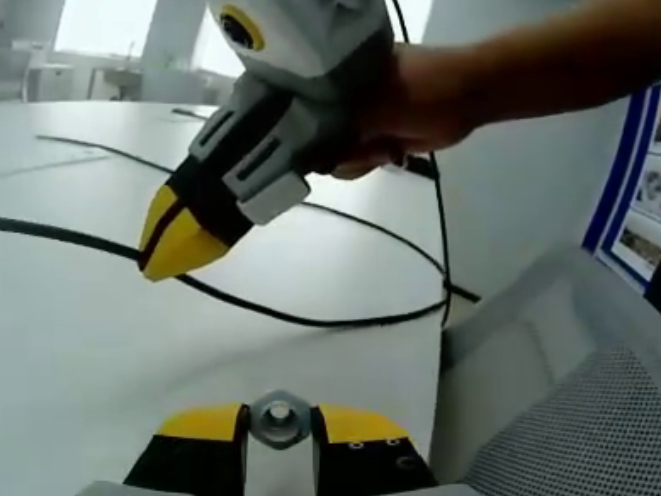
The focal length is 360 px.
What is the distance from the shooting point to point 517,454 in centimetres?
20.5

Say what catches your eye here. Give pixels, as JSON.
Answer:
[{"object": "cable gland", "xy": [276, 420]}]

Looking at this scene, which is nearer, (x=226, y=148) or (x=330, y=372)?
(x=226, y=148)

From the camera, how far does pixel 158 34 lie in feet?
9.159

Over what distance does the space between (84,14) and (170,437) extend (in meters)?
5.034

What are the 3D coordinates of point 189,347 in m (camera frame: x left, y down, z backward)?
(0.098, 0.071, -0.234)

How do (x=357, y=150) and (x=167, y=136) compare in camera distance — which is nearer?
(x=357, y=150)

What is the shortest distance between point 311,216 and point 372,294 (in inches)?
8.75

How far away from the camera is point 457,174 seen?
7.818 ft

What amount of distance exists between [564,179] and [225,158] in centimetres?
262.3

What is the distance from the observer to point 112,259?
11.26 inches

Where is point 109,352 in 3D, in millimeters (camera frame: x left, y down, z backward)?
(142, 70, -196)

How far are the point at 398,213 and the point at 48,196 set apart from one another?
2.231ft

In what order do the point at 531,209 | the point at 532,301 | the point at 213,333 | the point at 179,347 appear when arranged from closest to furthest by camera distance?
the point at 179,347 < the point at 213,333 < the point at 532,301 < the point at 531,209

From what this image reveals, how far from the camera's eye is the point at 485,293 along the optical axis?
8.369 ft

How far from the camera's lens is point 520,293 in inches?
13.06

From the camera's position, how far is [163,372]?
20.3cm

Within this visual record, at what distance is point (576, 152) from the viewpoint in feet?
6.665
